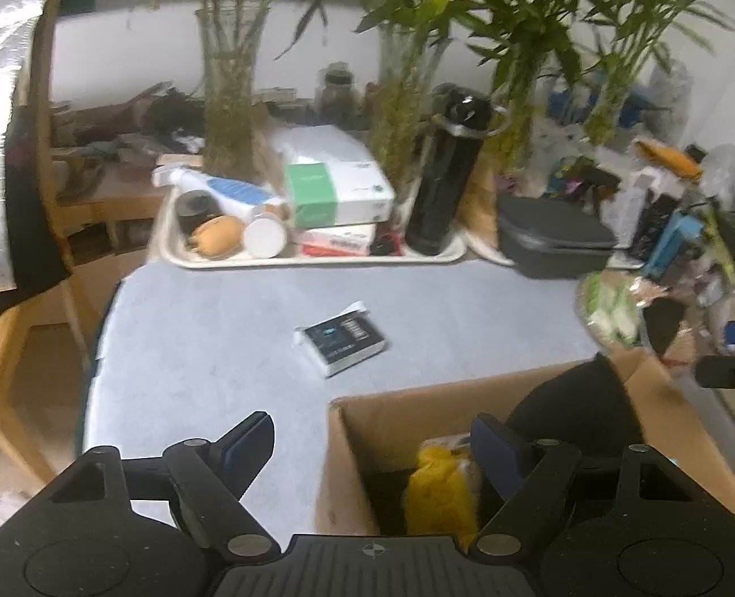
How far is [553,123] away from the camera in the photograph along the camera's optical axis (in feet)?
3.170

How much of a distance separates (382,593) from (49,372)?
1092 mm

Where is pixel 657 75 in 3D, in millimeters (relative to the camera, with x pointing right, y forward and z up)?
(1004, 1063, 802)

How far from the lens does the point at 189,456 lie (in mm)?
89

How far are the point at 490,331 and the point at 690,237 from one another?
0.476 meters

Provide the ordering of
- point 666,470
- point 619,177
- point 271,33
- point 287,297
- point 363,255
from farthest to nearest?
point 271,33 → point 619,177 → point 363,255 → point 287,297 → point 666,470

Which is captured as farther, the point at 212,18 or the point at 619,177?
the point at 619,177

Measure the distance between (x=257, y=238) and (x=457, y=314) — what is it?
0.264 metres

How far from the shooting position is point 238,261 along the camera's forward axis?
498 millimetres

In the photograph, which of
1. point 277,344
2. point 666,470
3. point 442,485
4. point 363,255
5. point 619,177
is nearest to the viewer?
point 666,470

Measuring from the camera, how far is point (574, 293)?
60.7 cm

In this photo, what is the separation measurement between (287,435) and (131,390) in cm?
16.2

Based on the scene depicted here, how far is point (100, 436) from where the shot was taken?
318mm

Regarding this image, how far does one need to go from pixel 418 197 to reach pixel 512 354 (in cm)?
24.4

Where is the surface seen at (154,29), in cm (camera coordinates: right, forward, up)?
(-53.9, 81.1, 69.3)

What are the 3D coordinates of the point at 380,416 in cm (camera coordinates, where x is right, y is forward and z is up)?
(0.7, 22.1, -6.3)

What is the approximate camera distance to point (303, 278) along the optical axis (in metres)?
0.515

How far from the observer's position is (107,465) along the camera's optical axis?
0.078m

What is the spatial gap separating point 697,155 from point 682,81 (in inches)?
10.67

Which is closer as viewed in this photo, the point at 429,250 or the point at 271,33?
the point at 429,250

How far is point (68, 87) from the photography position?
82.4 centimetres

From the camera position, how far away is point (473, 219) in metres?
0.633

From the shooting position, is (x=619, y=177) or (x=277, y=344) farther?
(x=619, y=177)
